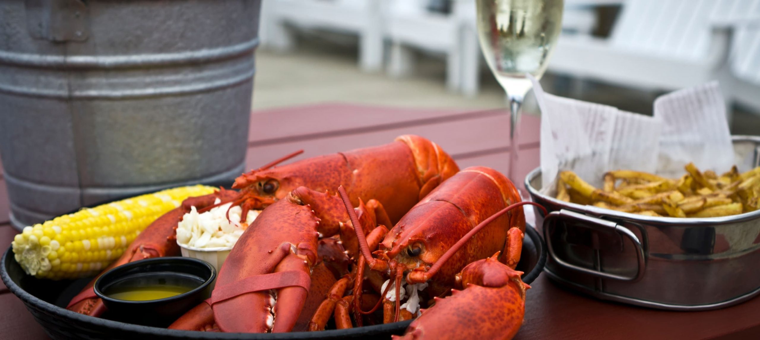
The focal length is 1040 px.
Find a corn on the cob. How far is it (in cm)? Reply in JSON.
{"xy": [93, 234], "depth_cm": 70.7}
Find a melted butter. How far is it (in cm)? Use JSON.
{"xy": [147, 292], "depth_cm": 65.9}
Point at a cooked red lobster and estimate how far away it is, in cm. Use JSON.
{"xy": [323, 174], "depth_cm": 75.5}
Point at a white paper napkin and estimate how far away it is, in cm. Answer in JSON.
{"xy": [632, 136], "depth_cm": 80.4}
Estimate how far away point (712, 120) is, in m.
0.818
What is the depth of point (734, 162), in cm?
80.8
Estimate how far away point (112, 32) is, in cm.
74.6
